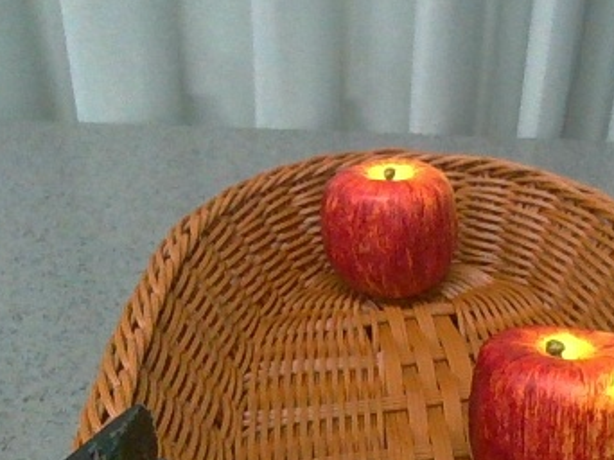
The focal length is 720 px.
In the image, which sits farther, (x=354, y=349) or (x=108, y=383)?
(x=354, y=349)

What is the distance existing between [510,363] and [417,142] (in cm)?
43.4

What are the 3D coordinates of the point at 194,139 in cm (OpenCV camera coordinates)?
(-9.7, -7.9, 64.6)

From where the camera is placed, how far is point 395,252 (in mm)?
345

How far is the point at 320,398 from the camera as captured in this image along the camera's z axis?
1.027ft

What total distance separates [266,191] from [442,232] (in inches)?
3.95

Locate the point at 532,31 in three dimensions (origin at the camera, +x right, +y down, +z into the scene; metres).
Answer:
(0.197, -0.173, 0.616)

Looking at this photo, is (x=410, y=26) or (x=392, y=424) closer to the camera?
(x=392, y=424)

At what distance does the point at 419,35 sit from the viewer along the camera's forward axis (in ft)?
2.046

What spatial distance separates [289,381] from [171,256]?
77 millimetres

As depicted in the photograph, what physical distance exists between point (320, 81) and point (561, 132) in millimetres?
231

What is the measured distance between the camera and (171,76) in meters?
0.685

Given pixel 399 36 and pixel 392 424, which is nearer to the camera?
pixel 392 424

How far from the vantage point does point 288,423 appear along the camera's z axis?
0.299 m

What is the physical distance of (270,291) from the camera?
37.9 cm

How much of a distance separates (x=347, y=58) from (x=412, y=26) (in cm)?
6.8

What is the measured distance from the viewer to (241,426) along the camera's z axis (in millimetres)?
296

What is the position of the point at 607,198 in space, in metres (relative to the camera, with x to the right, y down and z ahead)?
(0.157, -0.017, 0.361)

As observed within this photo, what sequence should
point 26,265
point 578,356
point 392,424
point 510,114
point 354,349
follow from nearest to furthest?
point 578,356 < point 392,424 < point 354,349 < point 26,265 < point 510,114

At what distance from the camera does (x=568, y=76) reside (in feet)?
2.073

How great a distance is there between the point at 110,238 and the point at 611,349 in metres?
0.338

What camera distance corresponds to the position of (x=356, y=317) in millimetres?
363

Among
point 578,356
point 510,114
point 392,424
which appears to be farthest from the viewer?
point 510,114
